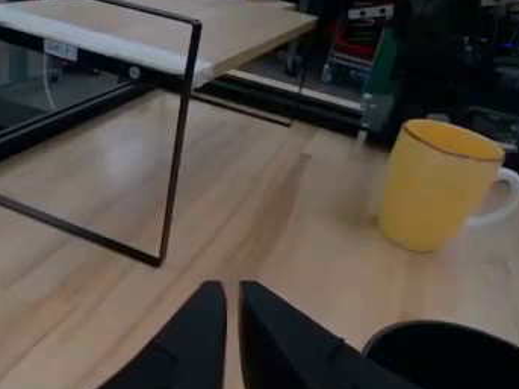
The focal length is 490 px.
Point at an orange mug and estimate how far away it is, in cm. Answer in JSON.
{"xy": [436, 186], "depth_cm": 41.6}
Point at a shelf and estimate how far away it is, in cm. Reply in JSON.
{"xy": [146, 31], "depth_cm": 39.6}
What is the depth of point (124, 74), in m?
0.324
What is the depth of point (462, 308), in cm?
39.4
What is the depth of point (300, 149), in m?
0.634
